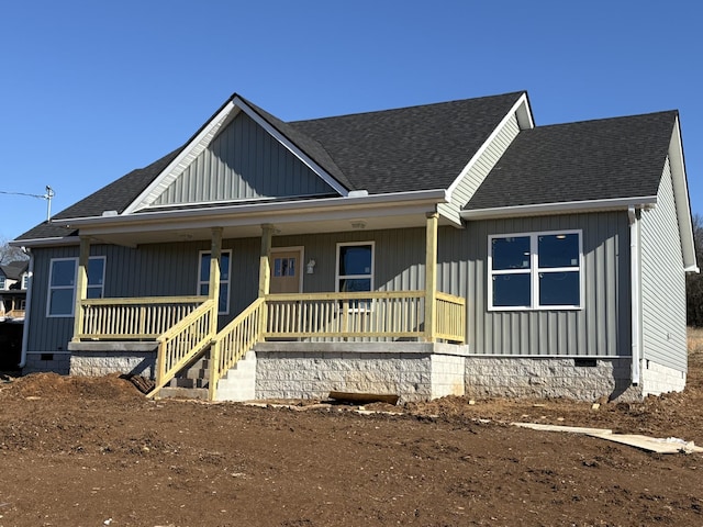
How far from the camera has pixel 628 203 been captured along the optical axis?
1430cm

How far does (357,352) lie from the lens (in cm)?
1470

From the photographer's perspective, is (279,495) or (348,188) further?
(348,188)

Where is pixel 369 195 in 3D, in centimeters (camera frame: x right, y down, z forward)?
(32, -121, 1488)

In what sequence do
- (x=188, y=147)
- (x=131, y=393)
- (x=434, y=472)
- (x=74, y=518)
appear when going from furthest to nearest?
(x=188, y=147)
(x=131, y=393)
(x=434, y=472)
(x=74, y=518)

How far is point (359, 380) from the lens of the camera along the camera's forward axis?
48.0 ft

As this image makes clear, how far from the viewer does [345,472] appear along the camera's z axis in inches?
307

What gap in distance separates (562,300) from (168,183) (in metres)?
8.47

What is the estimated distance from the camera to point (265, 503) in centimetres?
656

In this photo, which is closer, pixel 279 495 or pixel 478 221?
pixel 279 495

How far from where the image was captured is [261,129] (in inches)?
675

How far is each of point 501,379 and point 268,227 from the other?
5288 millimetres

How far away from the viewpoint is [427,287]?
565 inches

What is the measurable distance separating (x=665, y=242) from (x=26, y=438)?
564 inches

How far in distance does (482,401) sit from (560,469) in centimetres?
653

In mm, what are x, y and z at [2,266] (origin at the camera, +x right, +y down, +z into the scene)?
(-25474, 201, 60906)

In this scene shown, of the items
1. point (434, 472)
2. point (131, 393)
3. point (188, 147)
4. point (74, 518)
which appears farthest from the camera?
point (188, 147)

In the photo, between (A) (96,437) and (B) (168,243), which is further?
(B) (168,243)

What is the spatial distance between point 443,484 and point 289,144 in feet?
33.6

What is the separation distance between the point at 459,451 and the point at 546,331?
664 centimetres

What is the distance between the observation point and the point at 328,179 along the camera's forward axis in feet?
51.5

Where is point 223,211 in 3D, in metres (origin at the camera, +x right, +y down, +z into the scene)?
(-2.48, -1.01, 16.17)

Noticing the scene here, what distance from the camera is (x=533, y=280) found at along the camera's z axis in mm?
15242
